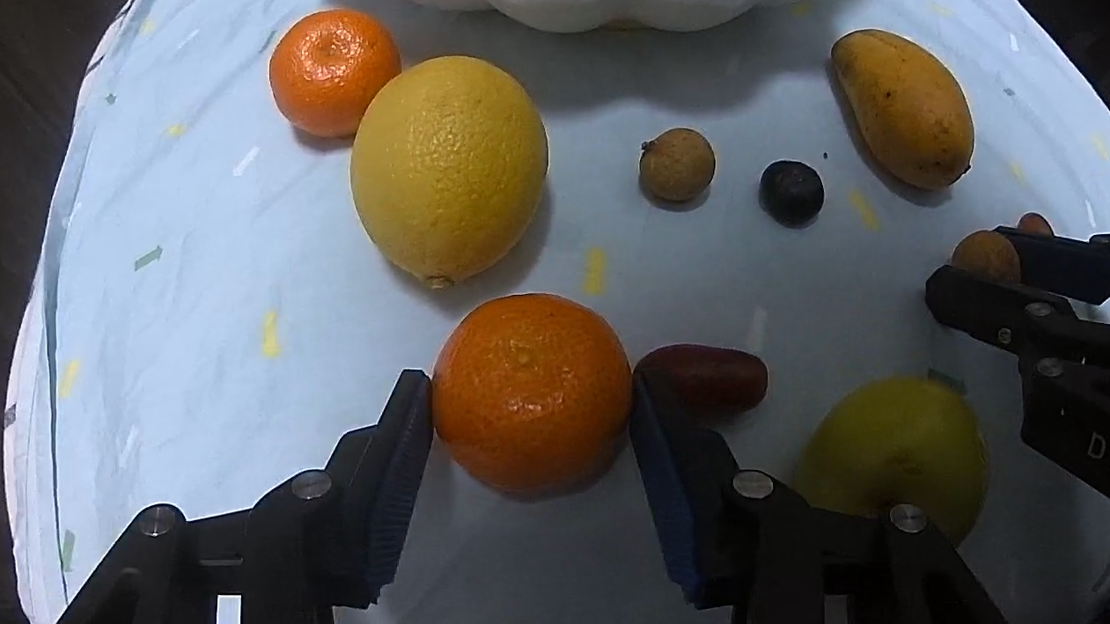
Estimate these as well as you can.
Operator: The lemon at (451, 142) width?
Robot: 51 millimetres
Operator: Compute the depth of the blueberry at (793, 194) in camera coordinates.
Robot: 153 millimetres
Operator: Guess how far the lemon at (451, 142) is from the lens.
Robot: 124 millimetres
